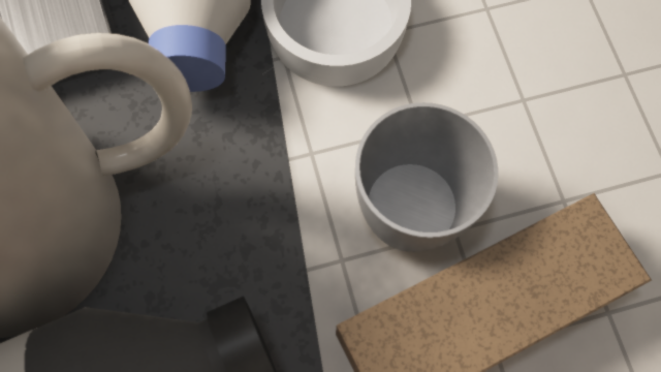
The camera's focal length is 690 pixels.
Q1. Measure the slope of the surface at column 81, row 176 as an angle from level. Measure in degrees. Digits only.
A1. 88

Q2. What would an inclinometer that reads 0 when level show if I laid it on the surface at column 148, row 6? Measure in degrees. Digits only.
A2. 52

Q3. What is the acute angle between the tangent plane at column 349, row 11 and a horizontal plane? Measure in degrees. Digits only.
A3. 0

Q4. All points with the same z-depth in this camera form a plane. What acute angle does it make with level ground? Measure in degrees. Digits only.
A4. 19

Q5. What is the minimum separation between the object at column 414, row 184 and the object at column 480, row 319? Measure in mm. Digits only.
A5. 8

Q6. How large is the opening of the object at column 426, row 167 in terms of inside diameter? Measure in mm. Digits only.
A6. 46

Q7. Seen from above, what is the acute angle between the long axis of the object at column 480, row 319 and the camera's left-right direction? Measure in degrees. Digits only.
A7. 27

